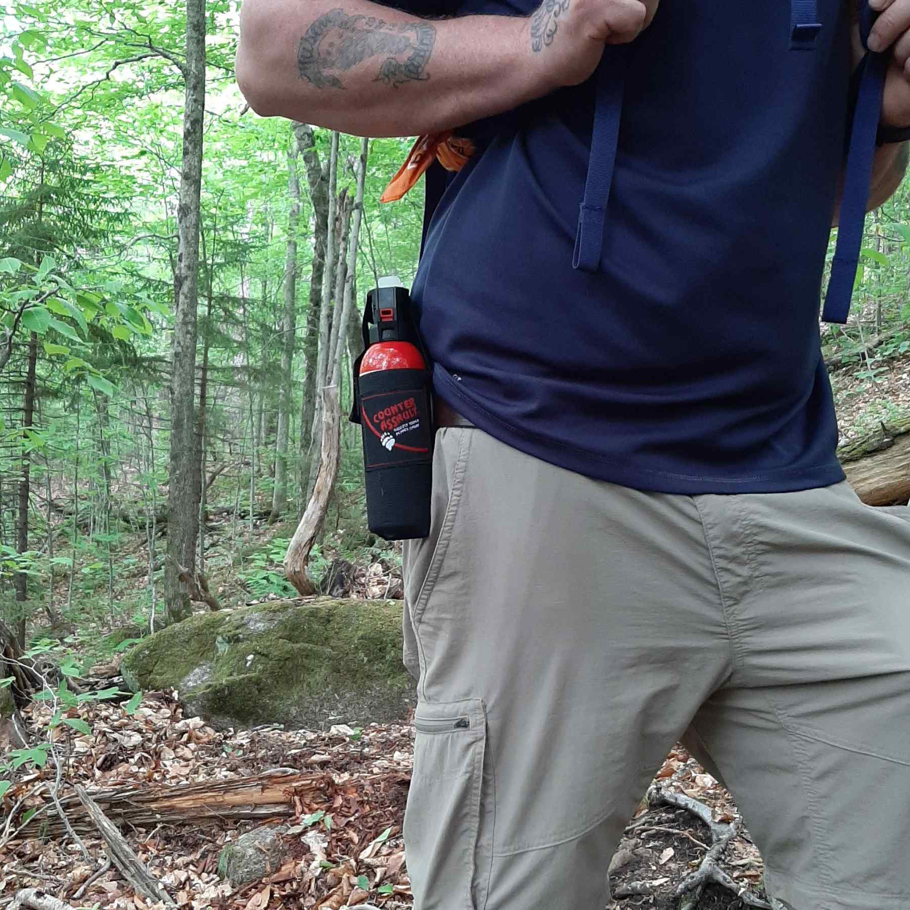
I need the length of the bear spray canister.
24.2 centimeters end to end.

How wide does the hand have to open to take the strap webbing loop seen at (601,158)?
2.1 centimeters

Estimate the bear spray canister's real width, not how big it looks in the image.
6.8 centimeters or so.

